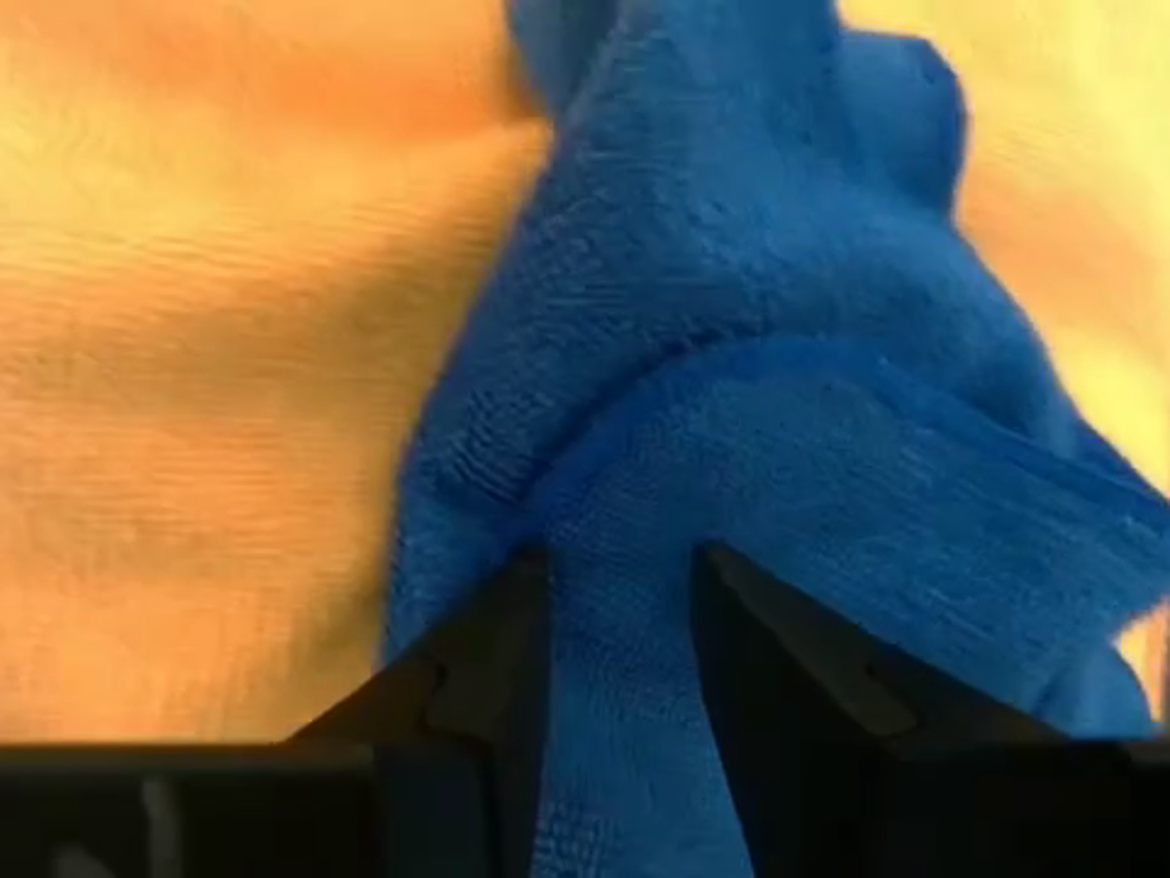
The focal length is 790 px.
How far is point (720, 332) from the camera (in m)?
0.106
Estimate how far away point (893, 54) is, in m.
0.114
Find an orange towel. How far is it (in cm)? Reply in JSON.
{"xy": [137, 208], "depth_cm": 9.3}
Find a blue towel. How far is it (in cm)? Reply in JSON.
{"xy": [749, 374], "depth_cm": 10.6}
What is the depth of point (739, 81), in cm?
10.3
